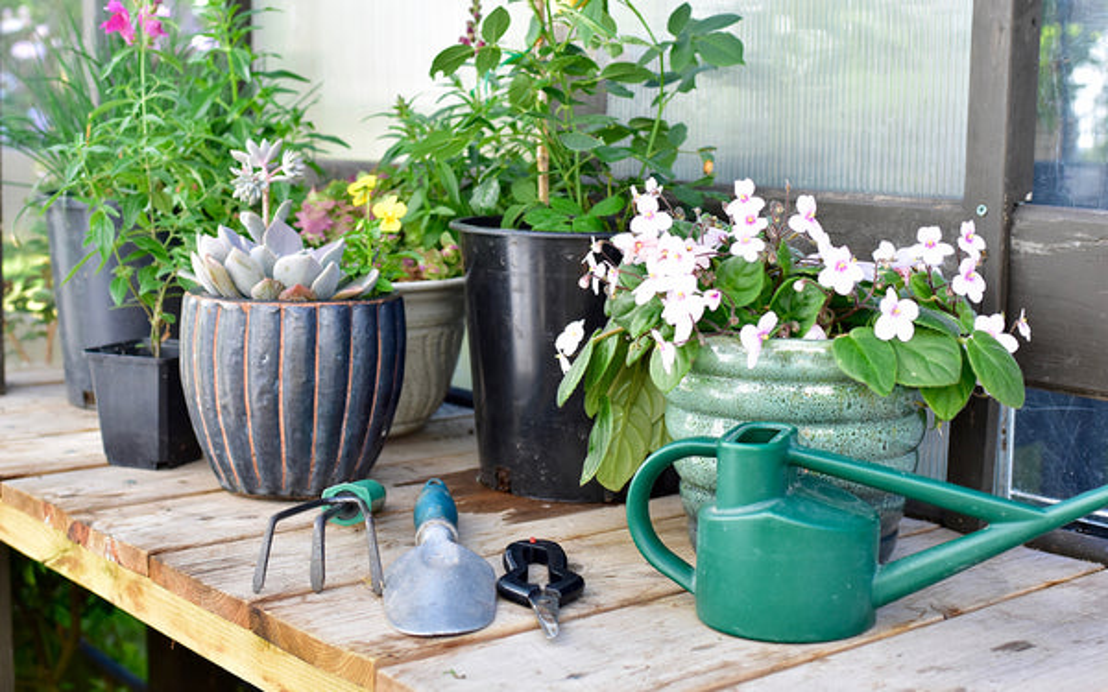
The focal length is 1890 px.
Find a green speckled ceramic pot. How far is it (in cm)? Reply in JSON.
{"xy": [798, 405], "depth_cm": 139.5}
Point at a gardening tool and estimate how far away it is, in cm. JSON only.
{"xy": [438, 574], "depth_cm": 136.5}
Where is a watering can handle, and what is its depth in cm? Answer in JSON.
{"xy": [643, 508], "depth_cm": 137.2}
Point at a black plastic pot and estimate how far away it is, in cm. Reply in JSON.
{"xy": [525, 358], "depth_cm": 165.4}
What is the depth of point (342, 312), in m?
1.61
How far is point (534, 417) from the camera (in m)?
1.66
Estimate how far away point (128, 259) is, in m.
1.87
